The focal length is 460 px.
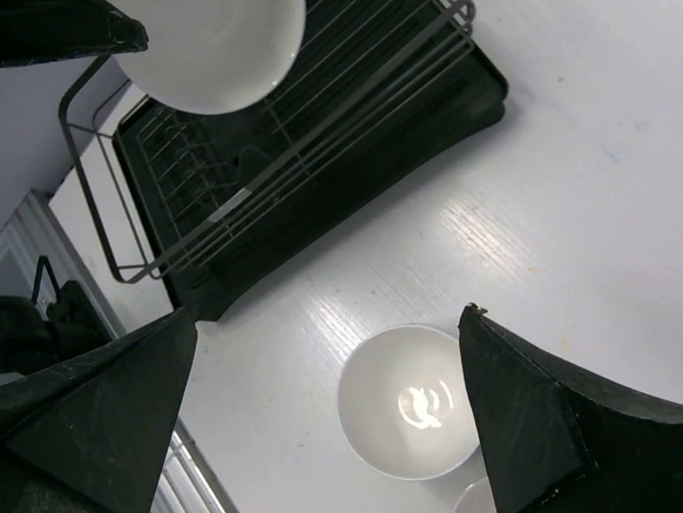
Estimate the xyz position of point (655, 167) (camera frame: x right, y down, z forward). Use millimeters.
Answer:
(265, -75, 388)

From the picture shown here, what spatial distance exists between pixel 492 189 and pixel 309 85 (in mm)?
230

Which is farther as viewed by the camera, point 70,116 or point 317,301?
point 70,116

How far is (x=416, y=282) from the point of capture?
460 millimetres

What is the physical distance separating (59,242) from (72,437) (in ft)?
2.364

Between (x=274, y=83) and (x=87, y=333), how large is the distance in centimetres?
46.7

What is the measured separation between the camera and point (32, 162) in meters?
0.715

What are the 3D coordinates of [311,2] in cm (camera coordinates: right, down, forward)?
(-3.4, -29.0, 52.9)

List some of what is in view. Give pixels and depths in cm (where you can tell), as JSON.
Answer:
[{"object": "rack", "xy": [310, 137]}, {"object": "held bowl", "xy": [216, 44], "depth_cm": 30.1}]

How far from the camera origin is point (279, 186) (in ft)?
1.600

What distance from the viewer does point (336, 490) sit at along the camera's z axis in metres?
0.461

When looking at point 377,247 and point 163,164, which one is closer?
point 377,247

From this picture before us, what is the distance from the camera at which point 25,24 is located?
23.4 cm

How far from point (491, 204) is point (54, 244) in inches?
24.99

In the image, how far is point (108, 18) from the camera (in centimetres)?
23.9

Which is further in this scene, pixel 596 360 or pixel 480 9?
pixel 480 9

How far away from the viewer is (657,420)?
6.1 cm

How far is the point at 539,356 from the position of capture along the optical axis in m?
0.101
